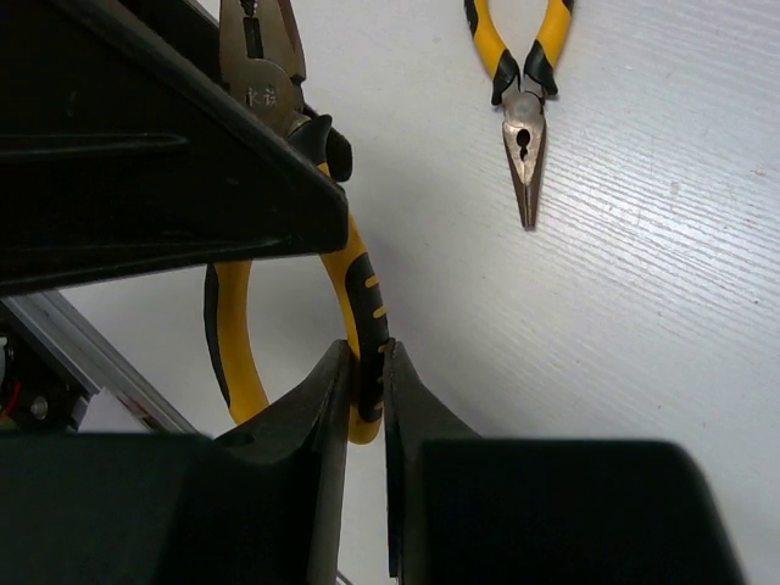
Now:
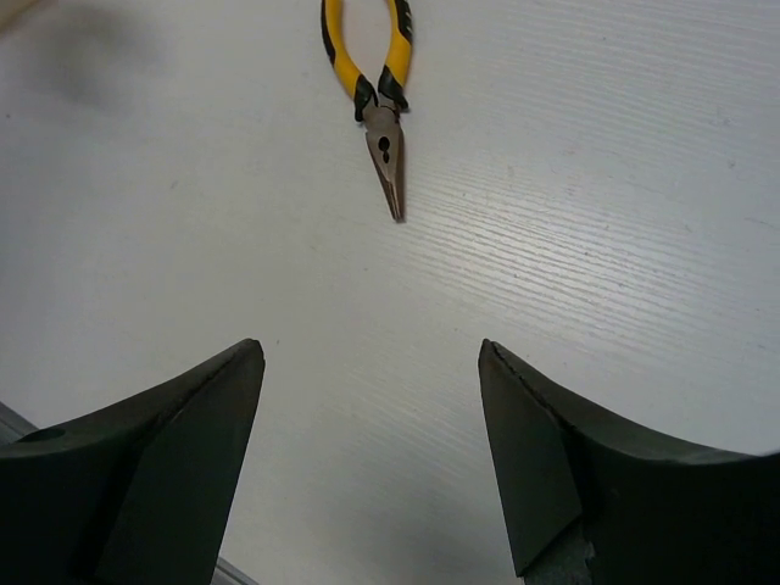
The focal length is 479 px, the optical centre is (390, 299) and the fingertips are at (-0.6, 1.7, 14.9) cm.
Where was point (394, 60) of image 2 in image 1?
[547, 35]
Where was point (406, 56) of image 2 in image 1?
[563, 30]
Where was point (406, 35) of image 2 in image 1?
[567, 3]
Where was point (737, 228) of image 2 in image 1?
out of view
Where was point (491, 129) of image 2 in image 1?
[658, 132]
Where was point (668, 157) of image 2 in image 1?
out of view
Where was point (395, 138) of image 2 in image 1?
[538, 133]
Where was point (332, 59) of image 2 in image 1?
[472, 26]
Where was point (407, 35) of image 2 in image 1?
[568, 3]
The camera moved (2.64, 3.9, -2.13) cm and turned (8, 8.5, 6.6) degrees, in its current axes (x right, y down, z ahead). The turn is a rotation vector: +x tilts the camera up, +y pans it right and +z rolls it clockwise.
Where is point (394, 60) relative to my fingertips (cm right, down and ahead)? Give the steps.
Same point in image 1: (547, 35)
Lens distortion: small
Without the rotation = (547, 35) rotated by (-8, -8.5, -6.6) degrees = (440, 112)
Disparity in y = 112 - 60 = 52 px
Pixels from centre = 112 - 299 = -187 px
Depth = (focal length * move down - pixels from centre * move ahead) / disparity = (479 * 3.9 - (-187) * (-2.13)) / 52 = (1868.1 - 398.31) / 52 = 1469.79 / 52 = 28.3 cm
Right of the camera: about 0.2 cm
Down from the camera: about -14.3 cm
From the fingertips = (right, down, depth) - fingertips = (0.2, -14.3, 28.3) - (-0.6, 1.7, 14.9) = (0.8, -16.0, 13.4) cm
Between the fingers? no
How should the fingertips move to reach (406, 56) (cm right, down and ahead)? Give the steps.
Same point in image 1: (563, 30)
Lens distortion: small
Without the rotation = (563, 30) rotated by (-8, -8.5, -6.6) degrees = (453, 107)
Disparity in y = 107 - 56 = 51 px
Pixels from centre = 107 - 299 = -192 px
Depth = (focal length * move down - pixels from centre * move ahead) / disparity = (479 * 3.9 - (-192) * (-2.13)) / 51 = (1868.1 - 408.96) / 51 = 1459.14 / 51 = 28.6 cm
Right of the camera: about 1.0 cm
Down from the camera: about -14.7 cm
From the fingertips = (right, down, depth) - fingertips = (1.0, -14.7, 28.6) - (-0.6, 1.7, 14.9) = (1.6, -16.4, 13.7) cm
Between the fingers? no
